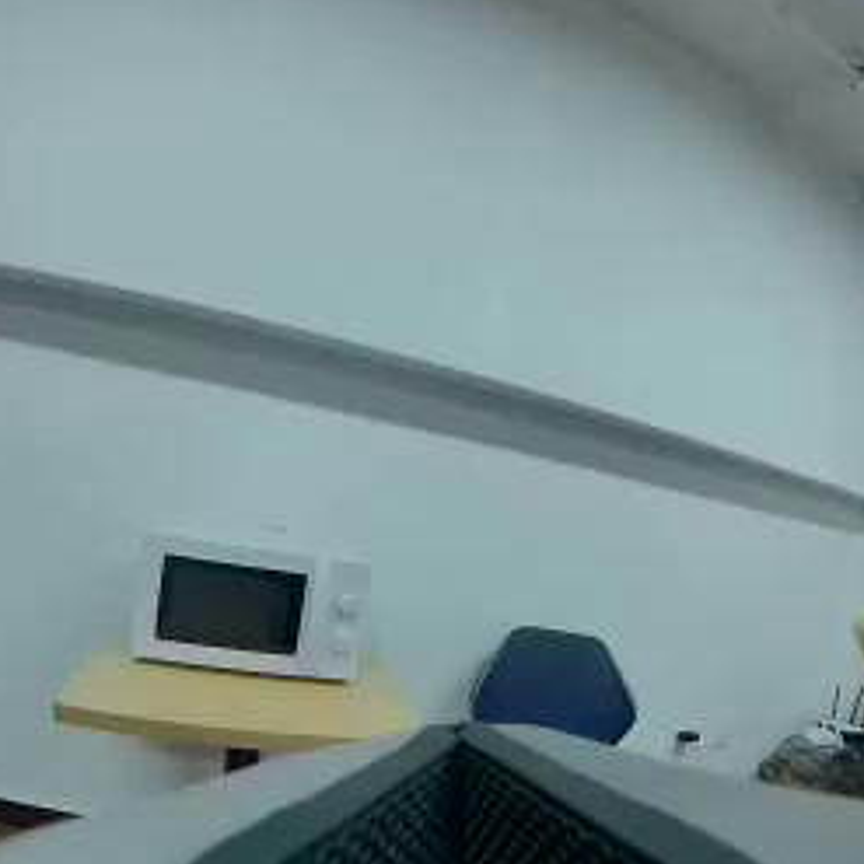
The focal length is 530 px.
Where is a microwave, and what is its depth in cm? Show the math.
Position in the image: (260, 610)
Opposite edges: (136, 594), (365, 624)
Size in the image = sqrt((365 - 136)**2 + (624 - 594)**2) = 231 px
Actual size ~ 46.0 cm
Depth = focal length * actual size / size in the image = 530 * 46.0 / 231 = 105.5 cm
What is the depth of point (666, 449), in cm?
185.0
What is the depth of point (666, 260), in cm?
171.5
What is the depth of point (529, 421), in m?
1.67
